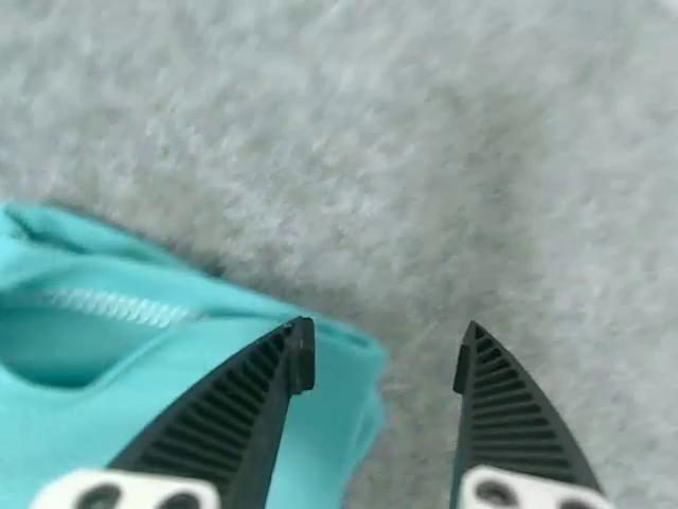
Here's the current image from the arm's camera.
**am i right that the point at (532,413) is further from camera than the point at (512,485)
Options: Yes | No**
Yes

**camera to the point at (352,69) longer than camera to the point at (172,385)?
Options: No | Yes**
Yes

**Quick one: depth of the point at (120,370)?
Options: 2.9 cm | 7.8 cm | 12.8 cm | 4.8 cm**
12.8 cm

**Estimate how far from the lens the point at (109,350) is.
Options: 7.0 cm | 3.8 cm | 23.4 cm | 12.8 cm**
12.8 cm

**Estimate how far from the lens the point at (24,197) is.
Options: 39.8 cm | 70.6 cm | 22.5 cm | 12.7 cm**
12.7 cm

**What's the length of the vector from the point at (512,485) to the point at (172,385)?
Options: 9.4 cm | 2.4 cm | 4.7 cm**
9.4 cm

